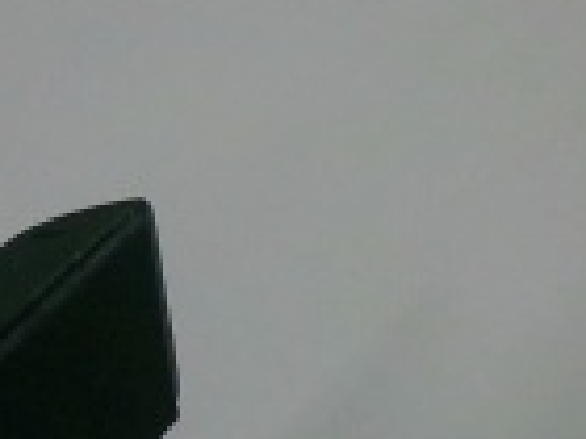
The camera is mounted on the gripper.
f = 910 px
The image puts pixel (115, 219) at a depth of 10 centimetres.
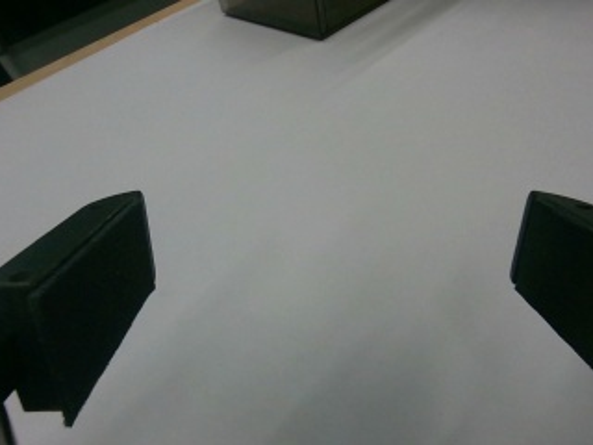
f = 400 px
The image puts pixel (419, 366) at a depth of 13 centimetres.
